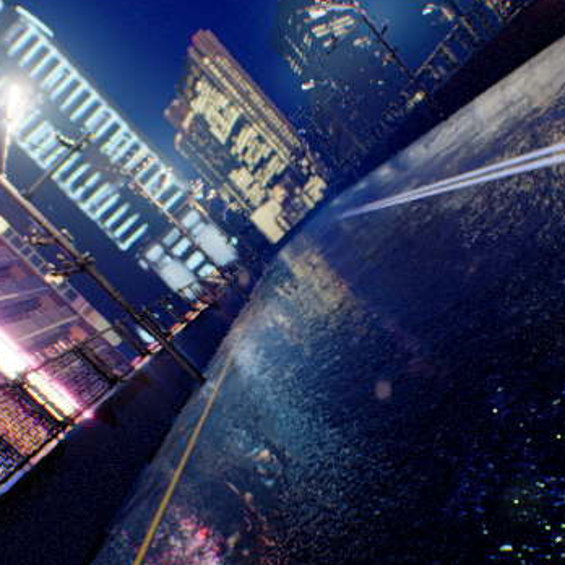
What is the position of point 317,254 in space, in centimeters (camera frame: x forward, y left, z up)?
(1891, -132, 96)

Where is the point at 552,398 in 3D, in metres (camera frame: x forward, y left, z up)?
(2.18, -1.18, -0.51)

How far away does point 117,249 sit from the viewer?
7985 centimetres

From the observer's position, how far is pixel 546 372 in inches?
93.6

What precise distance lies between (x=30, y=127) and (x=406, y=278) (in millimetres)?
84497

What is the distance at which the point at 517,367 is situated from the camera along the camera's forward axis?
2602mm

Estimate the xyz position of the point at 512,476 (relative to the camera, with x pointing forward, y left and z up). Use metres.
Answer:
(1.97, -0.92, -0.78)

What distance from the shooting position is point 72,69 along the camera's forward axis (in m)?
77.6

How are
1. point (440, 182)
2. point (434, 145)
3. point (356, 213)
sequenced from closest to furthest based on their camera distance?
point (440, 182)
point (434, 145)
point (356, 213)

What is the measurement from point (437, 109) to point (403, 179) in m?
10.2

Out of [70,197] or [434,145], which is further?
[70,197]

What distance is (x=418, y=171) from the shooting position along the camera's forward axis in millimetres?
15390

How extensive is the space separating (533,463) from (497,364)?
0.90 meters

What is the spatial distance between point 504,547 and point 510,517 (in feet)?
0.43

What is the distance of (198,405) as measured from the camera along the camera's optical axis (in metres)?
10.4

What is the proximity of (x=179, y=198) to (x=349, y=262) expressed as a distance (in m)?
71.3

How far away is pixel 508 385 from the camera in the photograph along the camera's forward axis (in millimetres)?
2524

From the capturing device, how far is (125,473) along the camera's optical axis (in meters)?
8.49

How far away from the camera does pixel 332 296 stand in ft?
29.1

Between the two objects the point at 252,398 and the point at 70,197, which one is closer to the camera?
the point at 252,398

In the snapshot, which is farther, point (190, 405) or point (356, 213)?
point (356, 213)

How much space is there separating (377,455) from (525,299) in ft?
4.39

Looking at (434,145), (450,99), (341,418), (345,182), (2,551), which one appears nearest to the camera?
(341,418)
